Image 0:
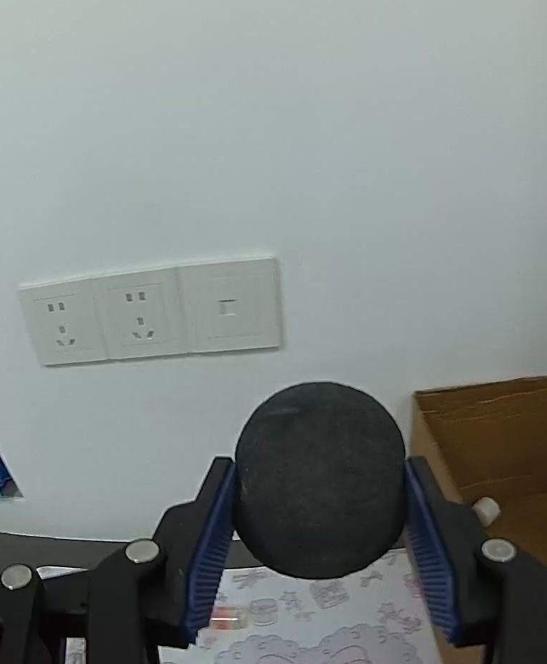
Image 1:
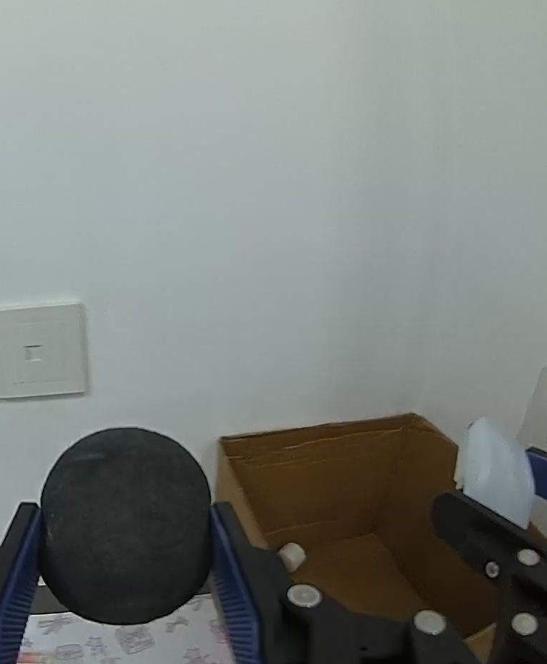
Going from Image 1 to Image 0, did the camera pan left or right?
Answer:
left
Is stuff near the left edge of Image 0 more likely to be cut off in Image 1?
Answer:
yes
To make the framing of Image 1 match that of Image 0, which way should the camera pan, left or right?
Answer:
left
